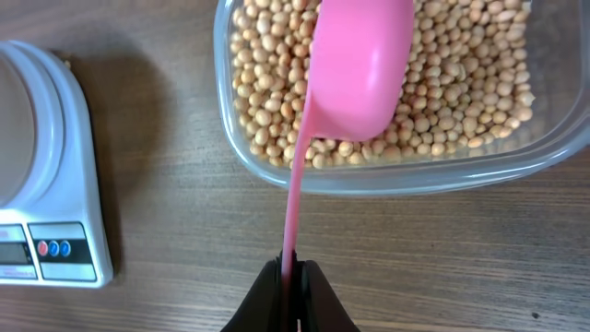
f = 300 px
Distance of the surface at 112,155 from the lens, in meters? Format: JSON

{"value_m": 0.260}

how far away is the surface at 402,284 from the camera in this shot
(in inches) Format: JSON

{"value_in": 7.8}

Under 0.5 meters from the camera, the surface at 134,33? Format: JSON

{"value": true}

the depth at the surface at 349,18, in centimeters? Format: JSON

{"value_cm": 11.0}

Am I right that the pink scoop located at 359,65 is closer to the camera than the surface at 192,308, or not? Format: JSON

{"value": true}

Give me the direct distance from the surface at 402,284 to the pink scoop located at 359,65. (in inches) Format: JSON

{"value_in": 6.0}

